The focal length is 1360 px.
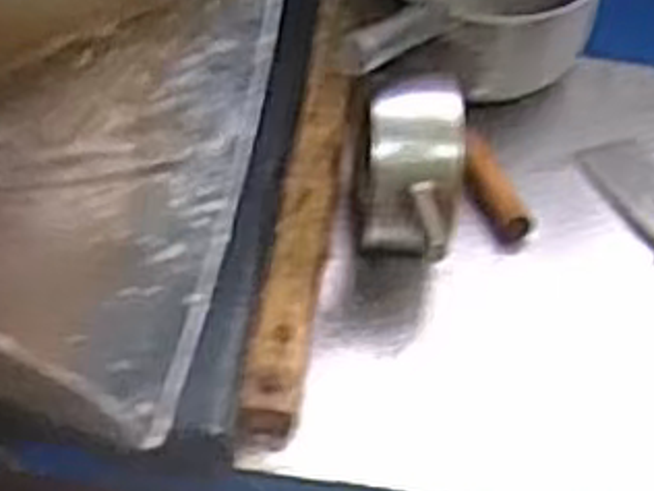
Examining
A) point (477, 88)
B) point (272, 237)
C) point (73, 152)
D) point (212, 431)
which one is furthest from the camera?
point (477, 88)

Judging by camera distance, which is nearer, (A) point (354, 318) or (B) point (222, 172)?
(B) point (222, 172)

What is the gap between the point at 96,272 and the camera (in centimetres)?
32.0

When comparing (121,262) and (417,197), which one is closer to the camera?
(121,262)

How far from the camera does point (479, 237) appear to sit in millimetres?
839

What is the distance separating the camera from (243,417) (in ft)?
2.350

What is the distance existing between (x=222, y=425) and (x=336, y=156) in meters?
0.228

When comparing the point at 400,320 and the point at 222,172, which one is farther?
the point at 400,320

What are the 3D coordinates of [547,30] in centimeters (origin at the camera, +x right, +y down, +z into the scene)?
(14.2, -13.8, 87.5)

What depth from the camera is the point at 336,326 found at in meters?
0.828

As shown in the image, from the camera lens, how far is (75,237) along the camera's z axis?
0.330 metres

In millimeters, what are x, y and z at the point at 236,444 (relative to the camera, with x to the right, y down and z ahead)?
(-48, 105, 720)

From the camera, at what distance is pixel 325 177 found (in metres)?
0.839

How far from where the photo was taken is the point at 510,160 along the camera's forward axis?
87.9 cm

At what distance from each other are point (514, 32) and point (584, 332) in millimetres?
202

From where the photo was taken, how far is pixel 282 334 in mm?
751

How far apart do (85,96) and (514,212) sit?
49.8 centimetres

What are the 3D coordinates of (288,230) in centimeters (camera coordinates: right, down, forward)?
(-2.3, -0.9, 79.6)

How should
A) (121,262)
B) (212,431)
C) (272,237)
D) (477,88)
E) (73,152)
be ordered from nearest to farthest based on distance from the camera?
1. (121,262)
2. (73,152)
3. (212,431)
4. (272,237)
5. (477,88)

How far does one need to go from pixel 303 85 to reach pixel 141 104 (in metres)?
0.512

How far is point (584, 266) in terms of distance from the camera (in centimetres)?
83.3

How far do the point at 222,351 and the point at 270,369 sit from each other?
3.2cm

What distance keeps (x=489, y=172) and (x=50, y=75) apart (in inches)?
19.49
